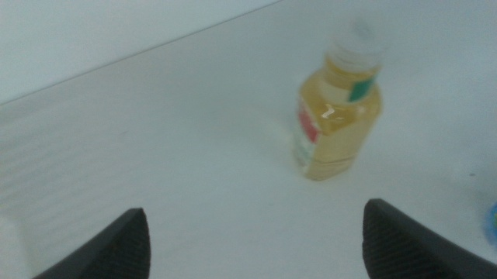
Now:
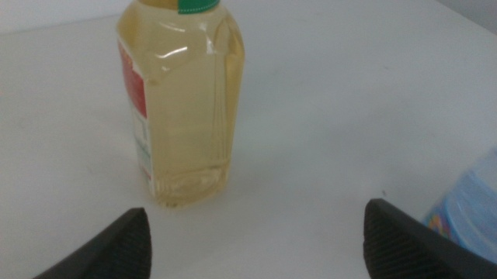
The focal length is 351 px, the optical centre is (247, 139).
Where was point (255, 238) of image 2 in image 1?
hidden
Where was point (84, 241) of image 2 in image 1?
[266, 201]
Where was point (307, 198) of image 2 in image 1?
[411, 177]
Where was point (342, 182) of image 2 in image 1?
[439, 165]
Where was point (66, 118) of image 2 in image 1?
[237, 110]
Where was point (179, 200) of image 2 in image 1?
[321, 177]
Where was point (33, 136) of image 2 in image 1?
[220, 125]
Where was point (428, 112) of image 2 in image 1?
out of view
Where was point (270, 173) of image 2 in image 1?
[383, 156]
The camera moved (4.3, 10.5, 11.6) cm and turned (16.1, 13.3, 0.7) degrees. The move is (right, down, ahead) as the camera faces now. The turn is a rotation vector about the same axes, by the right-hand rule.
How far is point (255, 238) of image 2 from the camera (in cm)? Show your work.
In image 1: hidden, so can't triangulate
Depth by eye ≈ 24.5 cm
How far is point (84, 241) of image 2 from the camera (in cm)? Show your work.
In image 1: (266, 201)
Lens distortion: small
Corrected for the turn = (266, 201) rotated by (-16.1, -13.3, -0.7) degrees = (183, 314)
Parallax in x = 183 - 84 = 99 px
Pixels from centre = 183 - 247 = -64 px
Depth = (focal length × move right - pixels from centre × move ahead) / parallax = (351 × 4.3 - (-64) × 11.6) / 99 = (1509.3 - (-742.4)) / 99 = 2251.7 / 99 = 22.7 cm
